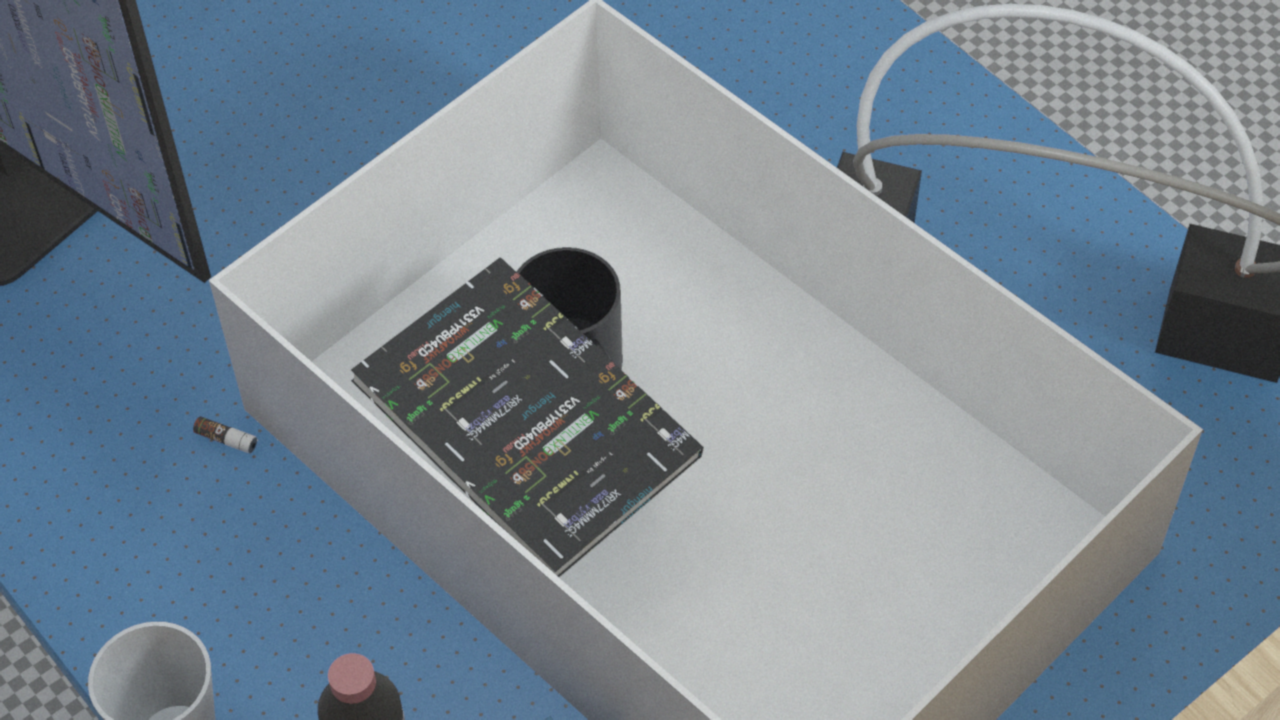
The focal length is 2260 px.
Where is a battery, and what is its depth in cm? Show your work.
Position in the image: (225, 434)
Edges: (194, 423), (255, 446)
Size in pixels = √((255 - 194)² + (446 - 423)²) = 65 px
Real size ≈ 5.3 cm
Depth = focal length · real size / size in pixels = 2260 · 5.3 / 65 = 184.3 cm
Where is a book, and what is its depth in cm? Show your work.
Position in the image: (527, 416)
Edges: (424, 314), (631, 516)
Size in pixels = √((631 - 424)² + (516 - 314)²) = 289 px
Real size ≈ 22.2 cm
Depth = focal length · real size / size in pixels = 2260 · 22.2 / 289 = 173.6 cm
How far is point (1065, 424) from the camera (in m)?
1.689
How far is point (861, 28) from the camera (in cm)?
202.8
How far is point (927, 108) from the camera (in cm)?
197.2
